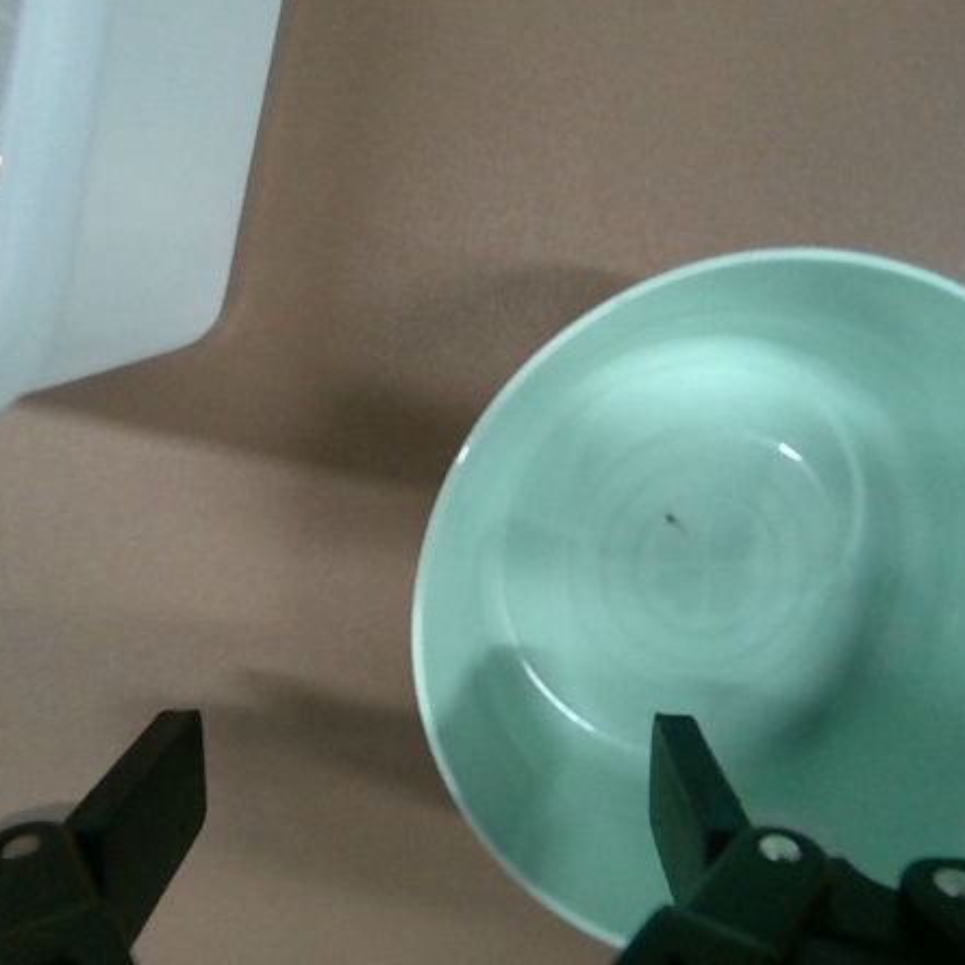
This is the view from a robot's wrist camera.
For a student exercise: find the displacement, in the gripper frame, from the fingertips to the bowl located at (x=798, y=503). Measure in millimetres. No need to be exact. Digits only. Count left and down and forward as positive.
-77, -50, 16
